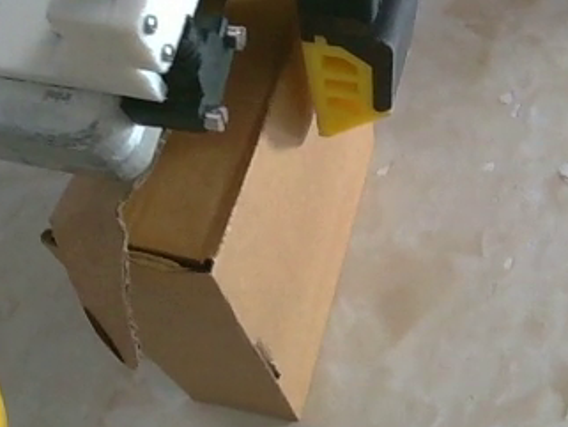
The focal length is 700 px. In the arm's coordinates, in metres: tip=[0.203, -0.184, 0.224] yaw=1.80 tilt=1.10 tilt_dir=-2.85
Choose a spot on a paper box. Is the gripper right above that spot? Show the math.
Paper box: at (260, 252)
Where the gripper would land: below the picture
Error right in the picture ≈ -0.037 m
Error up in the picture ≈ 0.078 m
Picture right, in the arm's axes = (cos(yaw), sin(yaw)) = (cos(1.80), sin(1.80)) = (-0.227, 0.974)
Picture up, in the arm's axes = (-sin(yaw), cos(yaw)) = (-0.974, -0.227)
Move = error right × picture right + error up × picture up = -0.037 × (-0.227, 0.974) + 0.078 × (-0.974, -0.227) = (-0.068, -0.054) m
Goal = tip + move = (0.203, -0.184) + (-0.068, -0.054) = (0.135, -0.238) m
Length of the move = √((-0.068)² + (-0.054)²) = 0.087 m
Lined up (within 0.02 m)? 0.087 ≥ 0.02, so no
